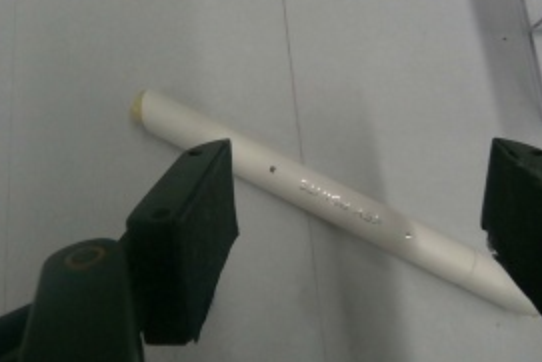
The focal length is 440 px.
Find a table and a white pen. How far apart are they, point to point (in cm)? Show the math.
Table: pixel (49, 27), depth ≈ 14.8 cm
White pen: pixel (329, 197), depth ≈ 13.8 cm
Offset in the image plane ≈ 11.1 cm
Depth offset = 14.8 - 13.8 = 1.0 cm
Total distance = √(offset in the image plane² + depth offset²) = √(11.1² + 1.0²) = 11.1 cm
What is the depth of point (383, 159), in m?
0.155
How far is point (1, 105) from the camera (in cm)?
14.0
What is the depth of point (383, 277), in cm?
14.5
